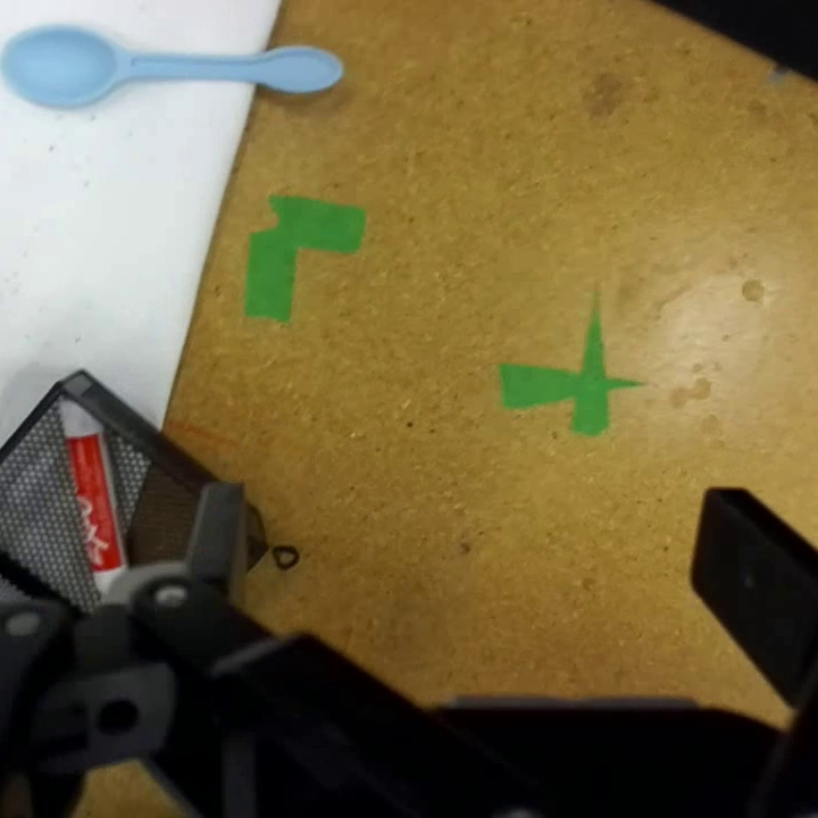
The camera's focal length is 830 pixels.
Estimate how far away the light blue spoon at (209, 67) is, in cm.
35.5
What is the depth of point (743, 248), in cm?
41.7
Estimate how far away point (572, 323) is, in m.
0.412
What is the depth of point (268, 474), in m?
0.405
